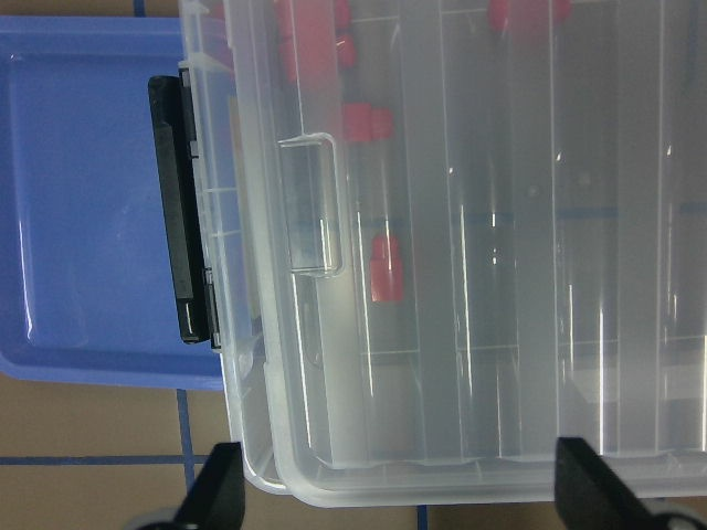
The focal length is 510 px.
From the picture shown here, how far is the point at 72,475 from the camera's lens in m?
0.54

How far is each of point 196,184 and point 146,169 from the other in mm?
190

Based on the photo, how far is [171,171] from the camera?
33.0cm

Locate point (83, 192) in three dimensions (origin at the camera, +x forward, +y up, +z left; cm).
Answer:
(48.7, 7.1, 26.0)

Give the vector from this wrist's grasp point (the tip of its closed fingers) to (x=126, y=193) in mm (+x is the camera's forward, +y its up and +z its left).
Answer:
(324, 127, 230)

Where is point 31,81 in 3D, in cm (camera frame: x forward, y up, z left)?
(47.2, 17.2, 30.1)

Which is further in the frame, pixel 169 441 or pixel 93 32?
pixel 169 441

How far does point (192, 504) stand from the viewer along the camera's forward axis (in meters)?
0.11

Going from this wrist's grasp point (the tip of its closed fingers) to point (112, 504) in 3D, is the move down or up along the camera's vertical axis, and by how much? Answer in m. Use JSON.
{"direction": "down", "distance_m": 0.194}

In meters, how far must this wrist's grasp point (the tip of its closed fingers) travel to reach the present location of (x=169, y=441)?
0.44

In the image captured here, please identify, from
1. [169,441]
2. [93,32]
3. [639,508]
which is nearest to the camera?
[639,508]

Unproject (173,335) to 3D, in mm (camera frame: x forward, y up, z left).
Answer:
(503, -67, 179)

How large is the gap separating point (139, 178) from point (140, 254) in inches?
2.85

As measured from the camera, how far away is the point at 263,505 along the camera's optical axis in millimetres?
533

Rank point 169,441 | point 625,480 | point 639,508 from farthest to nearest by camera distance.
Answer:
1. point 169,441
2. point 625,480
3. point 639,508

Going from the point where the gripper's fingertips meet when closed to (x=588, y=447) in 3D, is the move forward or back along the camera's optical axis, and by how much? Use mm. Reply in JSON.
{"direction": "back", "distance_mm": 26}

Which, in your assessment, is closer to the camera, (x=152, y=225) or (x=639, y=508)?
(x=639, y=508)

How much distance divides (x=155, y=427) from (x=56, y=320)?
14.5 cm

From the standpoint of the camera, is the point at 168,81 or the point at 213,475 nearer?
the point at 213,475

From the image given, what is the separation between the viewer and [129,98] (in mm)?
470

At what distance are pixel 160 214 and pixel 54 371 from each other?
185mm

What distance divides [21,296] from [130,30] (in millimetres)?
277

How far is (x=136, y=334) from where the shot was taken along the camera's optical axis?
50.6 cm

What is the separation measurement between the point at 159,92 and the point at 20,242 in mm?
280

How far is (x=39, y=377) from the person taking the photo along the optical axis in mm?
495

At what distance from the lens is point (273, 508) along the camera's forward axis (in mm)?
533

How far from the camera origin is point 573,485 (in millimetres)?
134
